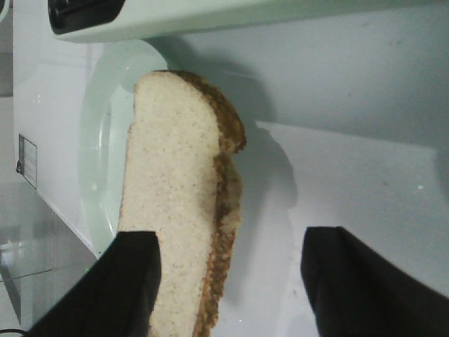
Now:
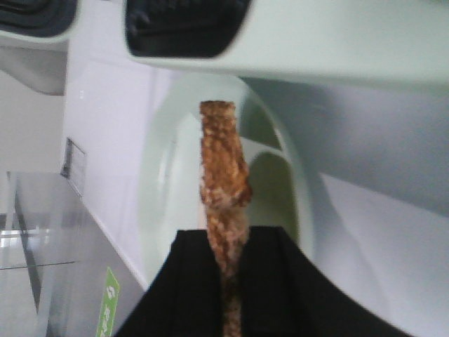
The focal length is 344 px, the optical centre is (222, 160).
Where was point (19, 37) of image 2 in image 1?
out of view
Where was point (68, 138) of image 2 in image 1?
[19, 134]
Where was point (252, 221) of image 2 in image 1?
hidden
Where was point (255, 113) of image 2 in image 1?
hidden
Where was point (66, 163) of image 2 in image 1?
[20, 159]
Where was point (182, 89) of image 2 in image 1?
[108, 61]
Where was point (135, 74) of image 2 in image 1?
[74, 59]
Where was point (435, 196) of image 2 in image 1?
[289, 114]
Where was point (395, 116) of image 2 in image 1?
[261, 58]
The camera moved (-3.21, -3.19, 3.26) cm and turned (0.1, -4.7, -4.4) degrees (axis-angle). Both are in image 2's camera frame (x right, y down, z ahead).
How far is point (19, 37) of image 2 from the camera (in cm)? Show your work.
Same point in image 1: out of view, so can't triangulate
Estimated depth ≈ 21.5 cm
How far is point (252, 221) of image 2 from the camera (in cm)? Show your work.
Same point in image 1: hidden, so can't triangulate
Estimated depth ≈ 20.3 cm
